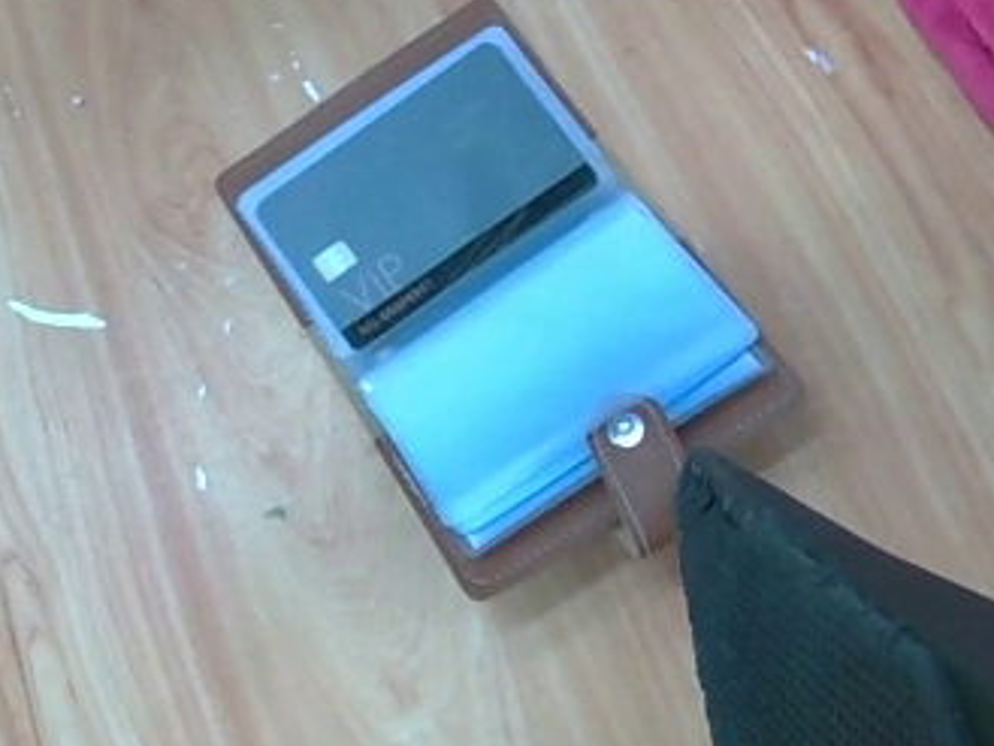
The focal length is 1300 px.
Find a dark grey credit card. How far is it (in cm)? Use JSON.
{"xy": [451, 167], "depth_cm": 37.7}
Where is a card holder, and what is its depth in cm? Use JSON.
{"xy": [639, 445], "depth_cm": 33.0}
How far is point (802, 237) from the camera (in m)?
0.367
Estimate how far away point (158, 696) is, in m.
0.369
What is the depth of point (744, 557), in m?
0.121
